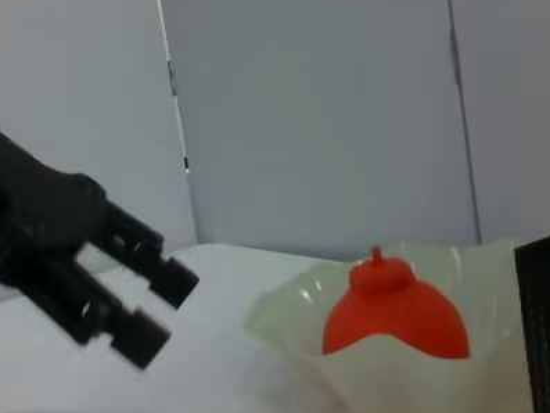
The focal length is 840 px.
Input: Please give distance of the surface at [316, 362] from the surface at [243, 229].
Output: 53.4 centimeters
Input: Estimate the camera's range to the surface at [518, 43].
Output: 65.0 centimeters
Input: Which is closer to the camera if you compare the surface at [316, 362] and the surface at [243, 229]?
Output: the surface at [316, 362]
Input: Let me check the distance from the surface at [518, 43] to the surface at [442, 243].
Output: 19.1 centimeters
